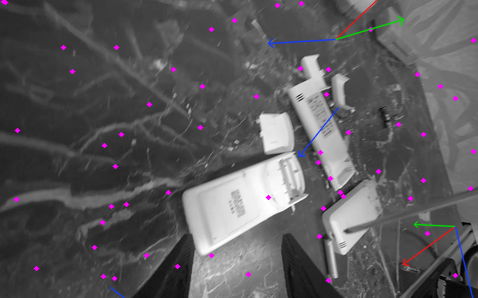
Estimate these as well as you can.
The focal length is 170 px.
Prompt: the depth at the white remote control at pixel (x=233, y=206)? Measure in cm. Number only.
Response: 16.2

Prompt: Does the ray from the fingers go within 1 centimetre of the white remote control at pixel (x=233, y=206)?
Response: No.

